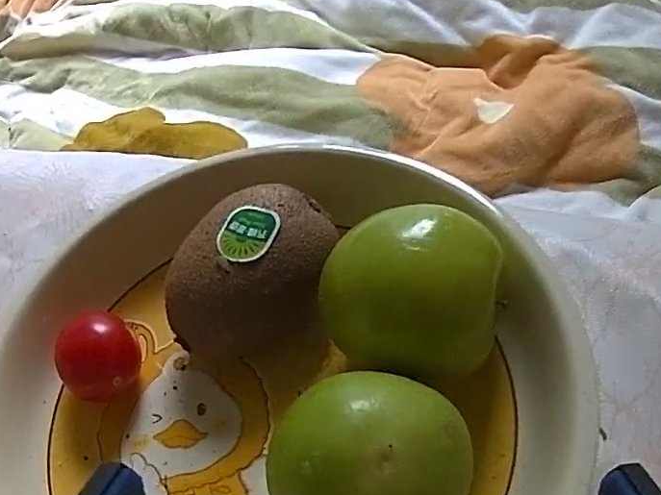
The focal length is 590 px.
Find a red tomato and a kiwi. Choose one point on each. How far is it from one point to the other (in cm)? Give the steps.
Red tomato: at (94, 355), depth: about 18.0 cm
Kiwi: at (251, 279), depth: about 17.6 cm
Difference in the image plane: about 6.0 cm
Depth difference = 18.0 - 17.6 = 0.4 cm
Straight-line distance = sqrt(difference in the image plane^2 + depth difference^2) = sqrt(6.0^2 + 0.4^2) = 6.0 cm
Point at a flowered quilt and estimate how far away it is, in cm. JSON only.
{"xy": [366, 17], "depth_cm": 62.6}
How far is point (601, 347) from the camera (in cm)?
19.2
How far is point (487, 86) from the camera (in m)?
0.556
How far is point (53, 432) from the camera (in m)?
0.188
